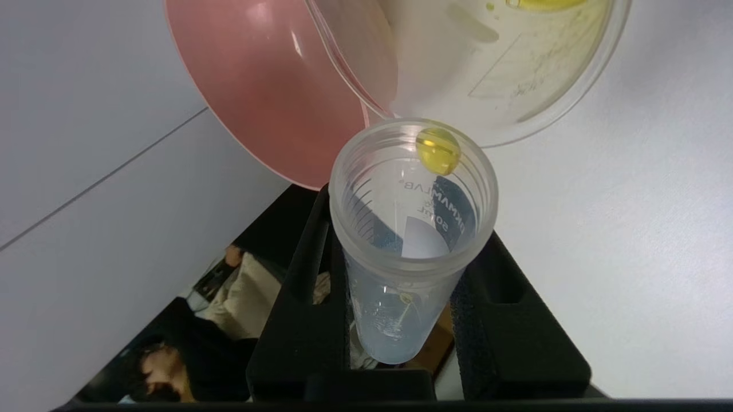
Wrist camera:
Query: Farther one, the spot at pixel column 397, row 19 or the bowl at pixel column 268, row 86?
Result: That would be the bowl at pixel column 268, row 86.
